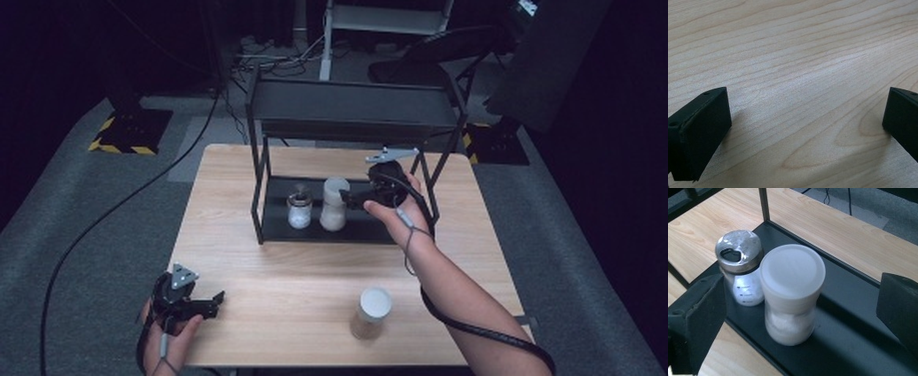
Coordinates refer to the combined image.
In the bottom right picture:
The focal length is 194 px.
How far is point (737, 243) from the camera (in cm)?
21.7
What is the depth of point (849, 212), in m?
1.317
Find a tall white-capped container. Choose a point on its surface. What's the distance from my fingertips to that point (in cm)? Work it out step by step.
Where the fingertips would meet: pixel (798, 281), depth ≈ 11.2 cm
Tall white-capped container: pixel (790, 292), depth ≈ 14.9 cm
Forward = object depth - fingertip depth = 14.9 - 11.2 = 3.7 cm
Right of the fingertips ≈ -0.3 cm
Down from the fingertips ≈ 1.1 cm
Total distance = √(forward² + right² + down²) = √(3.7² + (-0.3)² + 1.1²) = 3.9 cm
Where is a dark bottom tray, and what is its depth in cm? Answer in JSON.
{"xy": [853, 309], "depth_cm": 28.0}
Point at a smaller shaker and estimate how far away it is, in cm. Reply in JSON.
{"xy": [742, 267], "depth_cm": 20.8}
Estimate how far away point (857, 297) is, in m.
0.290
